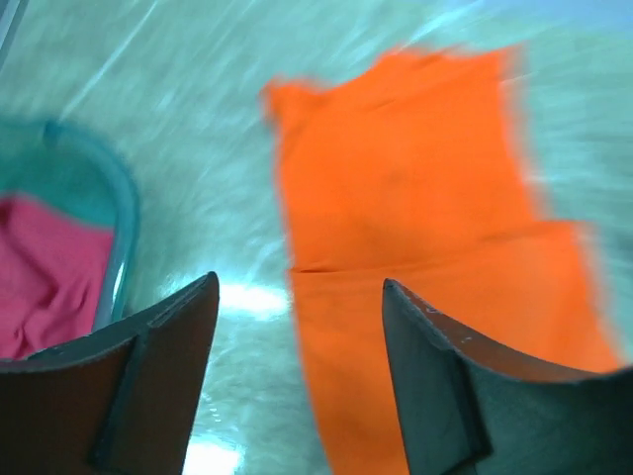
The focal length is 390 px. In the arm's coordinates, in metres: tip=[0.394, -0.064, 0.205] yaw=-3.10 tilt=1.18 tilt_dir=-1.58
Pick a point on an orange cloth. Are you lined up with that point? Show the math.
Orange cloth: pixel (401, 183)
Going straight down, the gripper lands at: (284, 326)
Offset right in the picture ≈ 0.104 m
Offset up in the picture ≈ 0.131 m
Picture right, in the arm's axes = (cos(yaw), sin(yaw)) = (cos(-3.10), sin(-3.10)) = (-0.999, -0.042)
Picture up, in the arm's axes = (-sin(yaw), cos(yaw)) = (0.042, -0.999)
Move = offset right × picture right + offset up × picture up = 0.104 × (-0.999, -0.042) + 0.131 × (0.042, -0.999) = (-0.098, -0.135) m
Target = tip + move = (0.394, -0.064) + (-0.098, -0.135) = (0.296, -0.199) m
Length of the move = √((-0.098)² + (-0.135)²) = 0.167 m
Lined up (within 0.02 m)? 0.167 ≥ 0.02, so no
